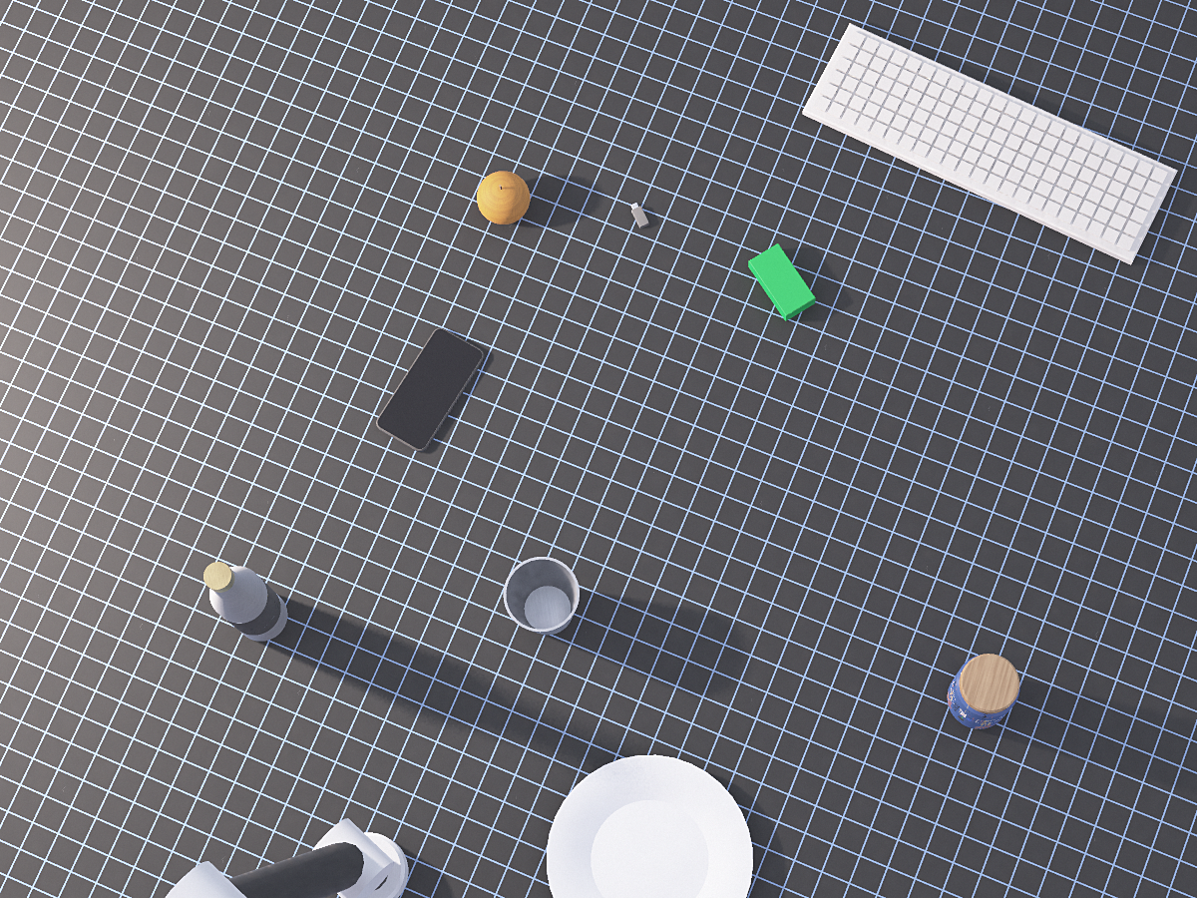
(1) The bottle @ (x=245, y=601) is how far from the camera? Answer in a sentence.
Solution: The bottle @ (x=245, y=601) sits about 7.8 ft away.
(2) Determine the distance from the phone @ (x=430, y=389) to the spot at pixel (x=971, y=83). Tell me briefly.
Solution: Roughly 2.5 ft.
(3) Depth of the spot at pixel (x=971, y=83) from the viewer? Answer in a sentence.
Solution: The spot at pixel (x=971, y=83) sits about 8.6 ft away.
